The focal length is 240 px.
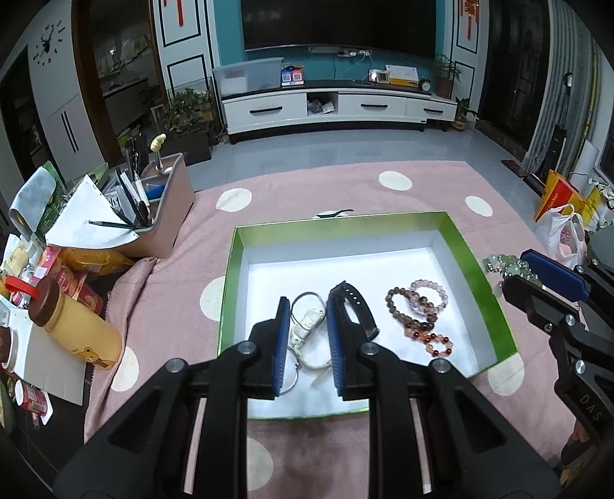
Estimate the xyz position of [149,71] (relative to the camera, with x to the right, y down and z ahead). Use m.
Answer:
(-2.326, -2.532, 2.175)

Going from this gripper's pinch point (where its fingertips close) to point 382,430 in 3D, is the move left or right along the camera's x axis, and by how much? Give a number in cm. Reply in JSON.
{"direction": "right", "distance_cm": 1.9}

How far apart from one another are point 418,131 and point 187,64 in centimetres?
205.3

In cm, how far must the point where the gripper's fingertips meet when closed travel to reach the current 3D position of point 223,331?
9.9

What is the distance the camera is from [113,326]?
0.237 meters

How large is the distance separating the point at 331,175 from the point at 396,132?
166.0 cm

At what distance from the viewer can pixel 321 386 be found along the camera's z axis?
207 mm

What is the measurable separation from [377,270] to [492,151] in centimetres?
242.7

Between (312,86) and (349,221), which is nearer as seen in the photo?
(349,221)

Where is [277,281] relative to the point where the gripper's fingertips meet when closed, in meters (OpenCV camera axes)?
(-0.037, 0.014, 0.167)

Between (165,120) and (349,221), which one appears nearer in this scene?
(349,221)

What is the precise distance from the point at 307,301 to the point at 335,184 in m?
0.253

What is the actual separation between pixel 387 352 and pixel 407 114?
6.858 feet

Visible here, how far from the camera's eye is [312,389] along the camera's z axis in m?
0.205

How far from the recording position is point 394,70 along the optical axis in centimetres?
156.0

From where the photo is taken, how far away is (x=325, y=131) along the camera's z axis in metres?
1.719

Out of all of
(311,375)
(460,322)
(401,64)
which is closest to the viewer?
(311,375)

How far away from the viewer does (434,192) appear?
1.382 feet

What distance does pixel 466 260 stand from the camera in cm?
23.5

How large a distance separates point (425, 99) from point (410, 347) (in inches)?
81.62

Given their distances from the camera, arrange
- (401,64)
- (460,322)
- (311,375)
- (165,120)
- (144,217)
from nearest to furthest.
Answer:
(311,375)
(460,322)
(144,217)
(165,120)
(401,64)

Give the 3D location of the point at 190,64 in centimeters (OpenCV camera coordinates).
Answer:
(-91.0, -139.6, 127.3)

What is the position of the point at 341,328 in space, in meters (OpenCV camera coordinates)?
(0.014, 0.036, 0.093)

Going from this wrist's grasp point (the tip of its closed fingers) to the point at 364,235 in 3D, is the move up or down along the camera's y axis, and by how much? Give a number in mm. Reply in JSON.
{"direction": "up", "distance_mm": 44}

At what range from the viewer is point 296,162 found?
139.2 centimetres

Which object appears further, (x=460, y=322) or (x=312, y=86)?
(x=312, y=86)

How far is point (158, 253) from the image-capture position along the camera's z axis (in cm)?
32.2
